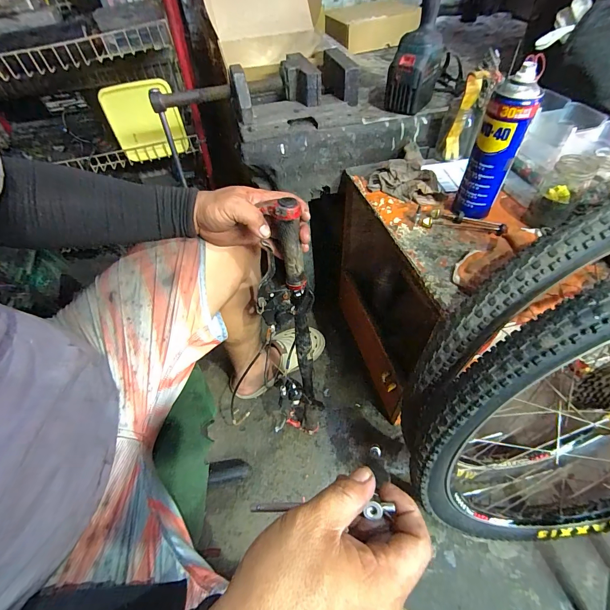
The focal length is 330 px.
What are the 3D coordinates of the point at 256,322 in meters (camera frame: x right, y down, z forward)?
(-0.100, 0.036, 0.665)

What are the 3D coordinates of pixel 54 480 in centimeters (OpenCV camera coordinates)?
(-21.5, 15.0, 27.8)

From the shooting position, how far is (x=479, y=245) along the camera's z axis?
55.5 cm

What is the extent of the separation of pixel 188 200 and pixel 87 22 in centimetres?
83.2

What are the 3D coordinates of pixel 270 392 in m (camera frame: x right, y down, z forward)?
(-0.097, 0.247, 0.917)

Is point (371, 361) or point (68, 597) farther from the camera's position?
point (371, 361)

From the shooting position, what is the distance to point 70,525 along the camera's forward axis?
0.962 feet

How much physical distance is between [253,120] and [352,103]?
0.710 feet

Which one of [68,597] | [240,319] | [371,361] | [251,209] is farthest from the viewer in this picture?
[371,361]

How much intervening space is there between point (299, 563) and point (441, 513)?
465 millimetres

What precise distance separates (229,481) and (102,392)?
1.615ft

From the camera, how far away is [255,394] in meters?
0.876

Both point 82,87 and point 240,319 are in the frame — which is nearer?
point 240,319

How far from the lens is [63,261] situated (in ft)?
3.259

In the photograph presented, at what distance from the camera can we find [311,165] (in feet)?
2.339

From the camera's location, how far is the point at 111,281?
0.467 meters

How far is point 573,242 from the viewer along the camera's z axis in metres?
0.367

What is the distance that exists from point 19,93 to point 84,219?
1036 mm

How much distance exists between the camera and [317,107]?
2.205 feet

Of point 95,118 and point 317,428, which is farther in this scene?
point 95,118

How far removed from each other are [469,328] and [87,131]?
131.3cm

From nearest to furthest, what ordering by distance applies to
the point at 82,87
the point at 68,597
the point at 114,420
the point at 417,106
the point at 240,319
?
the point at 68,597 < the point at 114,420 < the point at 240,319 < the point at 417,106 < the point at 82,87

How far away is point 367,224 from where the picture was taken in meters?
0.829
